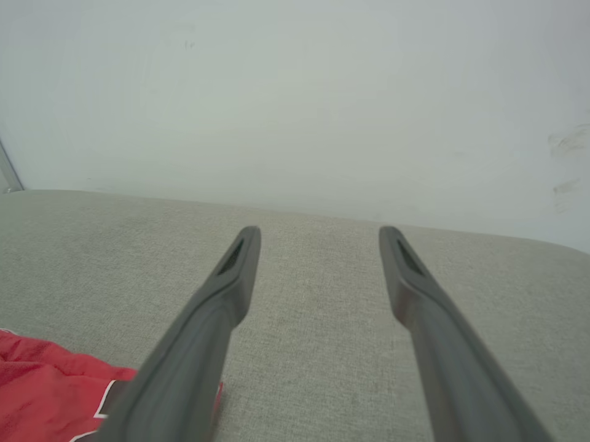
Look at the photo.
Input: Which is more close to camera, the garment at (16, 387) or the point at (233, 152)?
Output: garment at (16, 387)
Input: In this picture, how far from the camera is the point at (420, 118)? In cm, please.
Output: 54.8
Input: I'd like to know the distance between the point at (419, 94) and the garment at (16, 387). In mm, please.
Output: 633
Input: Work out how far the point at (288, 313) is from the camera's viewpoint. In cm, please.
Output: 30.1
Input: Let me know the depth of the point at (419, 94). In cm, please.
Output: 53.0
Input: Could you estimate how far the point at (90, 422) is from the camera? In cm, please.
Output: 21.4
